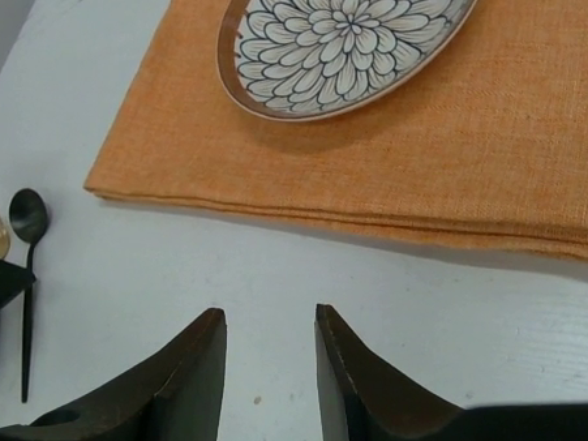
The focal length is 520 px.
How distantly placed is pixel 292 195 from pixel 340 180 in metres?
0.033

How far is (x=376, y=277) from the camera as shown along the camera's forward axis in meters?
0.315

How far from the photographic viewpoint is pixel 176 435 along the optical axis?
8.2cm

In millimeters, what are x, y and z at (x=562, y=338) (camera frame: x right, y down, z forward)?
(134, 59, 254)

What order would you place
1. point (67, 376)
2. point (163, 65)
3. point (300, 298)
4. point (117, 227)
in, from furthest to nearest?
1. point (163, 65)
2. point (117, 227)
3. point (67, 376)
4. point (300, 298)

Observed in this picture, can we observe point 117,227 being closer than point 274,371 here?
No

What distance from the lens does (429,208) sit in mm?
290

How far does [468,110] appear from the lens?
0.319 meters

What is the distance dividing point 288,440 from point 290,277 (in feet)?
0.338

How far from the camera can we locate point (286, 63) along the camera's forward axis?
407 mm

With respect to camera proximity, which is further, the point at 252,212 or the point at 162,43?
the point at 162,43

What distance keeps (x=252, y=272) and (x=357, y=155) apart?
0.107 m

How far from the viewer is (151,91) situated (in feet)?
1.552

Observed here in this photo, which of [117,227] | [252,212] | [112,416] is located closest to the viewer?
[112,416]

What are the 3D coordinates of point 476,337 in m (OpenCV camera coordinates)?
(0.098, 0.063, 0.274)

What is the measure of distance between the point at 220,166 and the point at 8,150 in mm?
345

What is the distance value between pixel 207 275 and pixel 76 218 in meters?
0.181

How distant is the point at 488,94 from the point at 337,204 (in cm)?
11.3

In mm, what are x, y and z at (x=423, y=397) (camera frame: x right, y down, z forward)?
(20, 28, 80)

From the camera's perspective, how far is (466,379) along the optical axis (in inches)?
10.52

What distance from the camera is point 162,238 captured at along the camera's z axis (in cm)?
41.6

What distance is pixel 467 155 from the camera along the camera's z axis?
0.995 feet

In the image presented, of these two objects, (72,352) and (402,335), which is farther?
(72,352)
